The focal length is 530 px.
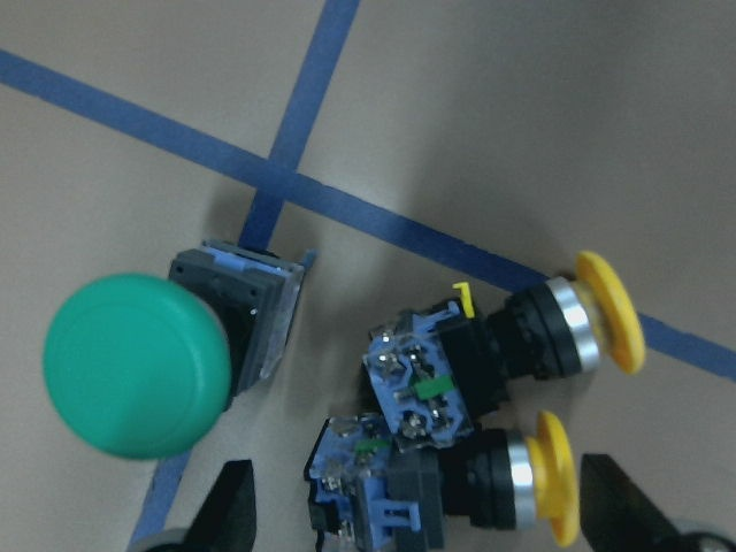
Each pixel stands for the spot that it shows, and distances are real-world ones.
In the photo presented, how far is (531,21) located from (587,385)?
0.406ft

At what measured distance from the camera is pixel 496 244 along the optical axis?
18.0 centimetres

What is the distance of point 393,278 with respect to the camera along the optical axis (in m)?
0.18

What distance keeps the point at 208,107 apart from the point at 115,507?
0.15 m

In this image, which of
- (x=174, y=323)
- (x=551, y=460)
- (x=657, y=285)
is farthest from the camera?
(x=657, y=285)

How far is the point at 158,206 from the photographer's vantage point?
178mm

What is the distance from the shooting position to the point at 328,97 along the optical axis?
0.564 ft

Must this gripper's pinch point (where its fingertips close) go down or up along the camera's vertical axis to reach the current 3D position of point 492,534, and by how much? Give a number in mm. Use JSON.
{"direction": "down", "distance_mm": 39}

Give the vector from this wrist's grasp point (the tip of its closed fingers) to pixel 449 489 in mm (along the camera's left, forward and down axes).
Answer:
(-11, 2, 7)

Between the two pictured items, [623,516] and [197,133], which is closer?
[623,516]

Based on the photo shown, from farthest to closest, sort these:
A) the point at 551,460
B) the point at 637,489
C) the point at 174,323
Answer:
the point at 551,460
the point at 637,489
the point at 174,323

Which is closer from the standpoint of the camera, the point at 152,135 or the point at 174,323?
the point at 174,323

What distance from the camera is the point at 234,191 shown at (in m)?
0.18

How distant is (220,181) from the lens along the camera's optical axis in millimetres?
176

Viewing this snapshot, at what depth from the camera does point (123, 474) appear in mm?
196

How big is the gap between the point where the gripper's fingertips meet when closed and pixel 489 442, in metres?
0.03

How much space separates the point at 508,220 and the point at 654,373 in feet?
0.25

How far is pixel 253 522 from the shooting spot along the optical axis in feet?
0.48

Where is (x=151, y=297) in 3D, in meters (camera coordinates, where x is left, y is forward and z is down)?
(0.042, 0.102, 0.004)

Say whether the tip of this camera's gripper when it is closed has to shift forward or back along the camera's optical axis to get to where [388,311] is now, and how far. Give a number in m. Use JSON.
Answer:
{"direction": "forward", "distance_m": 0.024}

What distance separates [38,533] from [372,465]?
139mm

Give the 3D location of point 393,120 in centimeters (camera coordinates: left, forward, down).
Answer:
(-0.7, 17.3, -5.1)

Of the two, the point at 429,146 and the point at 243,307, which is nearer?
the point at 243,307

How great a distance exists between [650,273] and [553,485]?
7.9 centimetres

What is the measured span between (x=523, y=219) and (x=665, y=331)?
64 mm

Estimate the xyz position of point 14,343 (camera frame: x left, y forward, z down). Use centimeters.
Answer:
(12.5, 18.7, 2.3)

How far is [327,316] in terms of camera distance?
0.18 m
